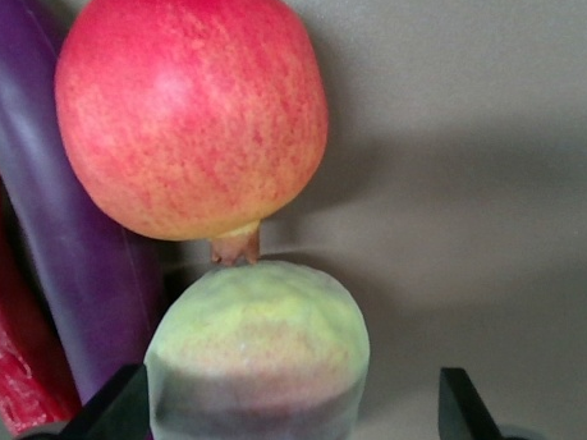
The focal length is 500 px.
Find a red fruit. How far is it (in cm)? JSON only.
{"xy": [191, 101], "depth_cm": 11.2}
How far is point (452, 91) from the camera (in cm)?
17.5
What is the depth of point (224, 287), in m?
0.146
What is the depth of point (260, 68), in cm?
12.0
